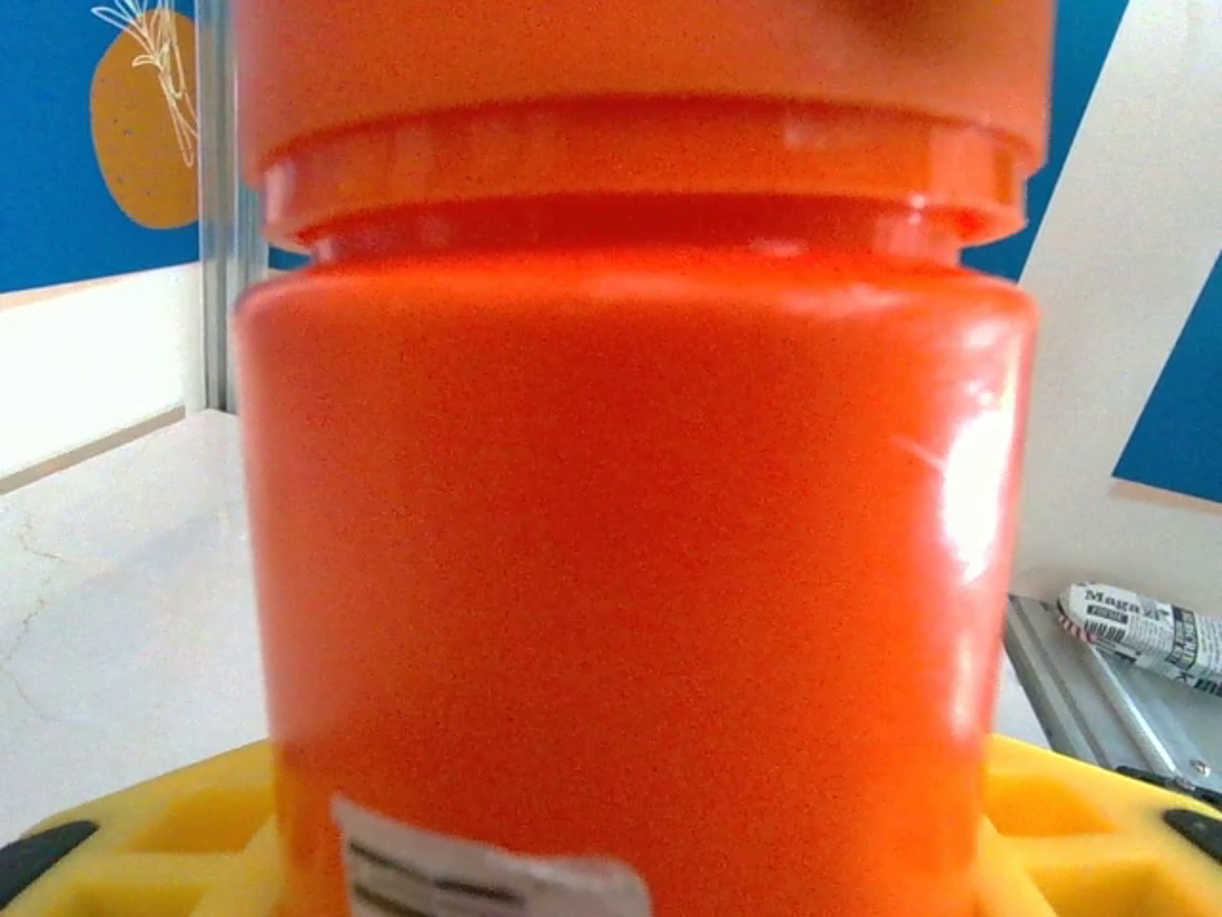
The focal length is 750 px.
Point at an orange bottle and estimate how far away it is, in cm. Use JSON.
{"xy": [631, 574], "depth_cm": 4.7}
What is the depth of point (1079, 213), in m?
0.542
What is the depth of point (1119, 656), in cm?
57.7
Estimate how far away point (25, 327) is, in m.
0.509
